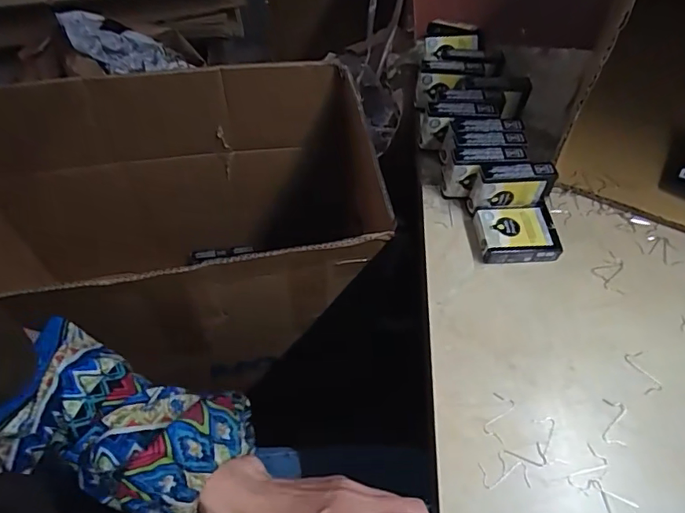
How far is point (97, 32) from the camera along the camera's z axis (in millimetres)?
923

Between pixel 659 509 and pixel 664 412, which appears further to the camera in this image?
pixel 664 412

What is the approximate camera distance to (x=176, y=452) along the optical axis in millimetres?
324

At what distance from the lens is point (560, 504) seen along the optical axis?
356 mm

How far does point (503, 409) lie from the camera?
0.394 metres

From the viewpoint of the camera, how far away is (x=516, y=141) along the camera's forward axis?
1.600ft

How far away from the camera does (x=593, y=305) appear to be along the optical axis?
1.481ft

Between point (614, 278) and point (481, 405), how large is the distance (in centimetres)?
18.9

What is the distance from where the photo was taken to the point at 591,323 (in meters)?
0.441

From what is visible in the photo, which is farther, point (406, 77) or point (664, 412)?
point (406, 77)

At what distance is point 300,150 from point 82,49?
460mm

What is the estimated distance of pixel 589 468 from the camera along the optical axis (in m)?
0.369

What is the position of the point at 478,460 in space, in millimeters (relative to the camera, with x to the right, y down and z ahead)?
(103, 153, 372)

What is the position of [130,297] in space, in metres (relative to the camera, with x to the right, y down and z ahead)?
(-0.227, 0.044, 0.530)

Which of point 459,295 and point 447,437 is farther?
point 459,295

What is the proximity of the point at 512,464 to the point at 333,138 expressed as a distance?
22.51 inches

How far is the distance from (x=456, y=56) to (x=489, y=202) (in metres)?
0.209

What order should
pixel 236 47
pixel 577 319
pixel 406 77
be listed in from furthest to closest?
pixel 236 47 > pixel 406 77 > pixel 577 319

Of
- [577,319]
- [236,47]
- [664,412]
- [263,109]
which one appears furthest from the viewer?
[236,47]

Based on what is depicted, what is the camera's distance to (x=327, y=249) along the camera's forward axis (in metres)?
0.539

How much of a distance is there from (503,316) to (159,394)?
0.965 ft

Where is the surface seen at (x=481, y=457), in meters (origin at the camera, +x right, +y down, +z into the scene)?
(0.105, 0.152, 0.373)

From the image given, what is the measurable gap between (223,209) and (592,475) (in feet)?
2.341
